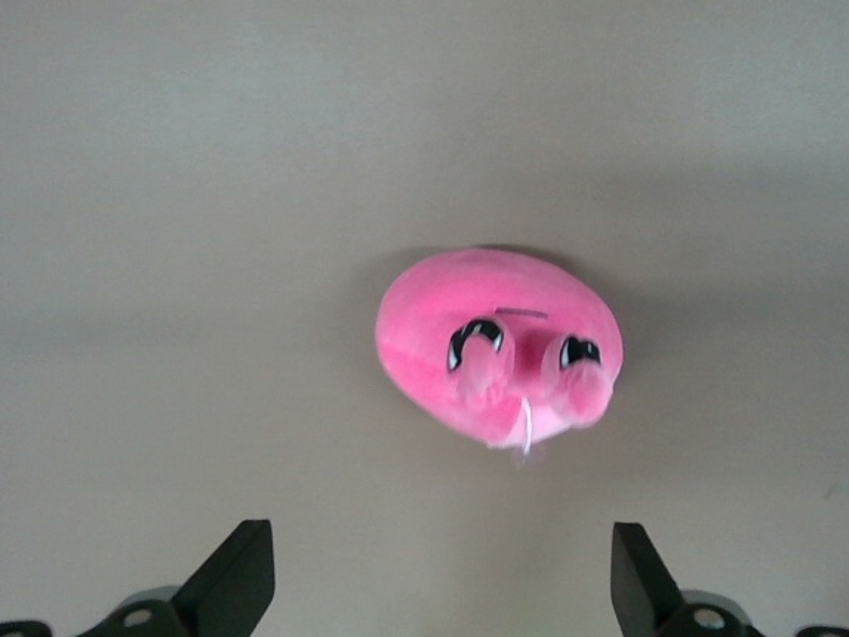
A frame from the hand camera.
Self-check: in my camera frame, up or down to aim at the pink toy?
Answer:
up
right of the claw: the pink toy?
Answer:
Yes
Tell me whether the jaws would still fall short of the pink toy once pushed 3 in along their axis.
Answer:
Yes
